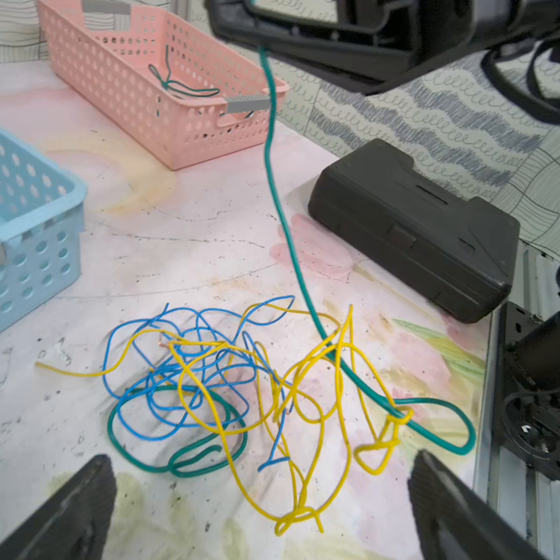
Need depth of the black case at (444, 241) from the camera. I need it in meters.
0.351 m.
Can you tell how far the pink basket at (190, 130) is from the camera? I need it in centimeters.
38.0 cm.
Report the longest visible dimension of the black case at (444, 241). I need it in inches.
8.7 in.
